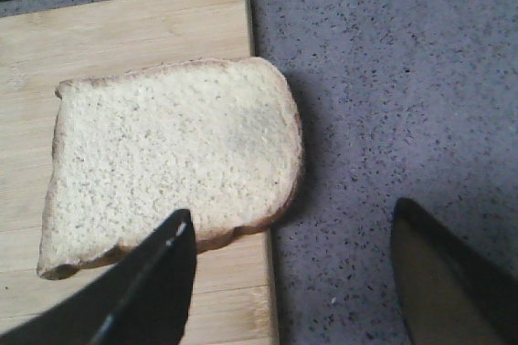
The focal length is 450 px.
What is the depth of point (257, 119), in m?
0.24
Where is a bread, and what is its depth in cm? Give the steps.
Position in the image: (197, 135)
Edge pixels: (49, 181), (301, 140)
Apparent span = √((301 - 49)² + (181 - 140)²) = 255 px
True span ≈ 14.0 cm
Depth = focal length · true span / apparent span = 450 · 14.0 / 255 = 24.7 cm
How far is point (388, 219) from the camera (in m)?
0.25
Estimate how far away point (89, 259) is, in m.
0.23
